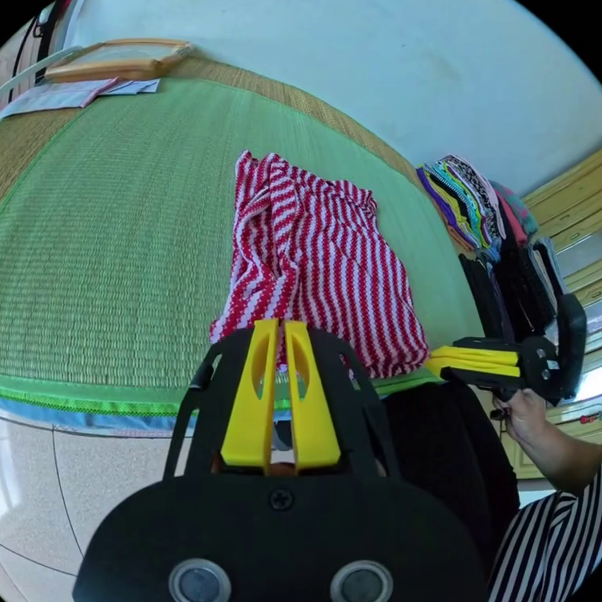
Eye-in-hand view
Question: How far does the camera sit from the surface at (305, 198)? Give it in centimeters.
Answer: 33.9 cm.

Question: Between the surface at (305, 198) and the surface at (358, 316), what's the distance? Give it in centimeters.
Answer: 20.0 cm.

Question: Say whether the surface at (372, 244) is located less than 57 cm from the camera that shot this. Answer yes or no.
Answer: Yes.

